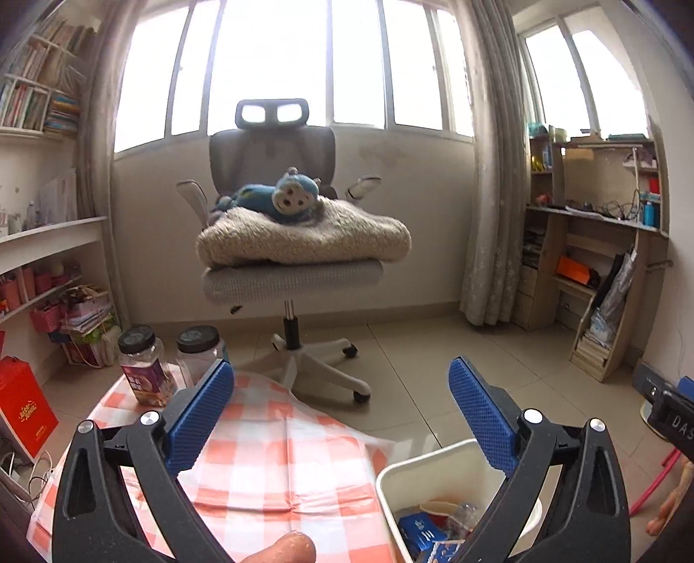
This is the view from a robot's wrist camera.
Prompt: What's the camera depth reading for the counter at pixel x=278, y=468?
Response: 35.4 centimetres

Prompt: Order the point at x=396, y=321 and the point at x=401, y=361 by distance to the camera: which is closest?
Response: the point at x=401, y=361

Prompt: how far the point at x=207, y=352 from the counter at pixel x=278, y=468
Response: 25.4 centimetres

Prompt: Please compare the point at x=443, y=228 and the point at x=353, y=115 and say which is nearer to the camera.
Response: the point at x=353, y=115

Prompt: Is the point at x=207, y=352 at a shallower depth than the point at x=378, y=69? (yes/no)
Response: yes

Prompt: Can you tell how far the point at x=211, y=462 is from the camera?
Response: 34.5 centimetres

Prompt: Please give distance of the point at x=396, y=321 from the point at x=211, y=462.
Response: 129.7 centimetres

